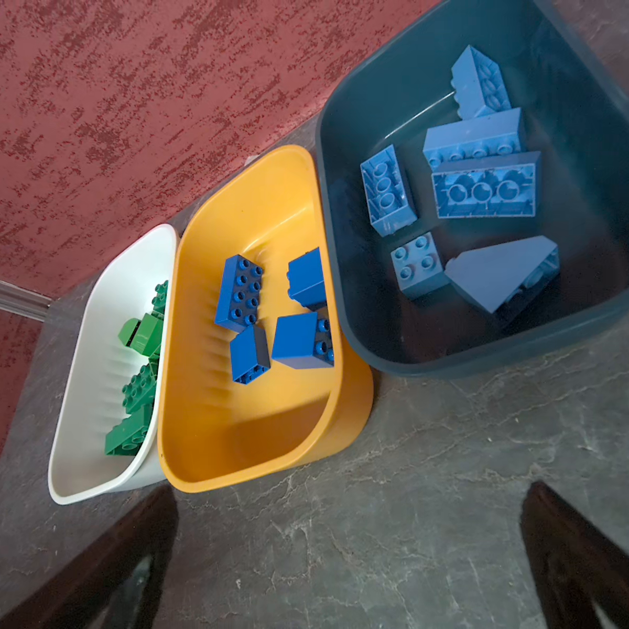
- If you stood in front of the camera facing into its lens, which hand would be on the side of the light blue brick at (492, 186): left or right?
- Left
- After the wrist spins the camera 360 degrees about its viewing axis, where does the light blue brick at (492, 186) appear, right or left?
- Right
